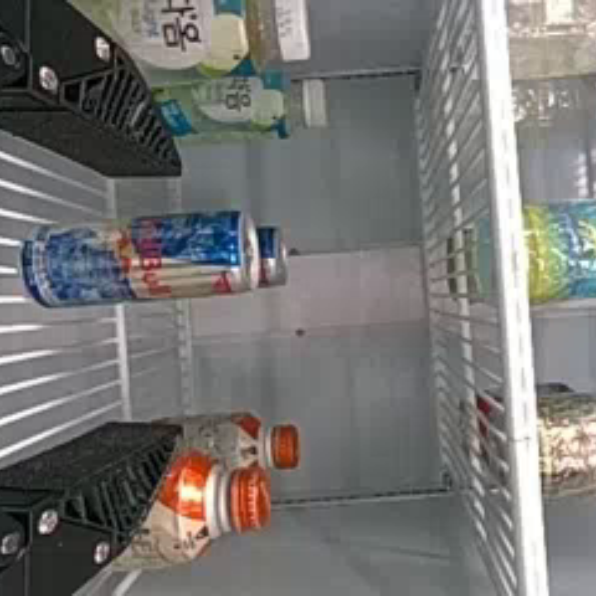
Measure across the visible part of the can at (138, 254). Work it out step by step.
Real span ≈ 4.7 cm
Endpoints: (136, 220), (142, 299)
Span in the image = sqrt((142 - 136)^2 + (299 - 220)^2) = 79 px
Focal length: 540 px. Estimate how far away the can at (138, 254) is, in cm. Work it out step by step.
Depth = focal length * real span / span in the image = 540 * 4.7 / 79 = 32.1 cm
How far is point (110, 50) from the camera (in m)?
0.14
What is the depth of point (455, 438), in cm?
51.8
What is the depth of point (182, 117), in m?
0.45
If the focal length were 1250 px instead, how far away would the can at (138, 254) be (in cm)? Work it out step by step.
Depth = focal length * real span / span in the image = 1250 * 4.7 / 79 = 74.4 cm
